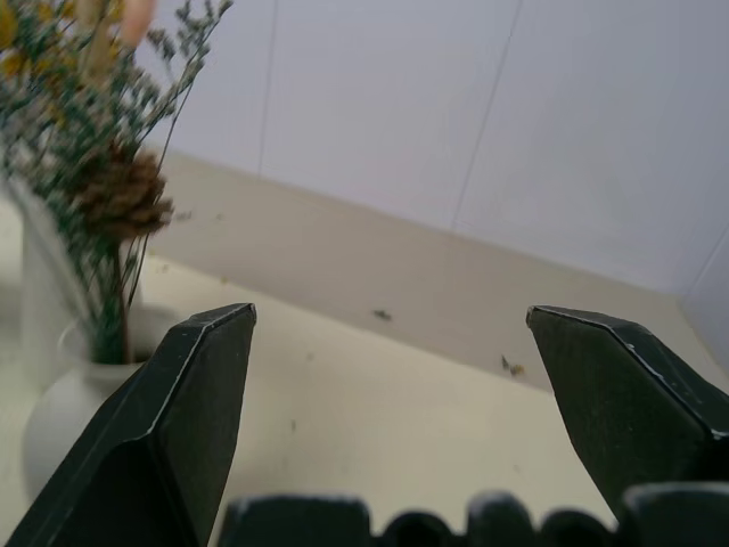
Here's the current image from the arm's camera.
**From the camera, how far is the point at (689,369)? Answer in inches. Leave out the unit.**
2.6

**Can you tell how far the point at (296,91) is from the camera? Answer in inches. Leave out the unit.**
31.8

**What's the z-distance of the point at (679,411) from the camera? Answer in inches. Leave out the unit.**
2.4

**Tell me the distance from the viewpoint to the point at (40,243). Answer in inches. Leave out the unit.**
9.9

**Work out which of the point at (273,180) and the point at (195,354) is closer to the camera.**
point at (195,354)

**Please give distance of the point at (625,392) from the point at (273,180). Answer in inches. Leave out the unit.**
34.0

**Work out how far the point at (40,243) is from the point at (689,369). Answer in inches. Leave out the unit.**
11.7

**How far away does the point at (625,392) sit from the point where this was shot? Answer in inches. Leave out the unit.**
2.8

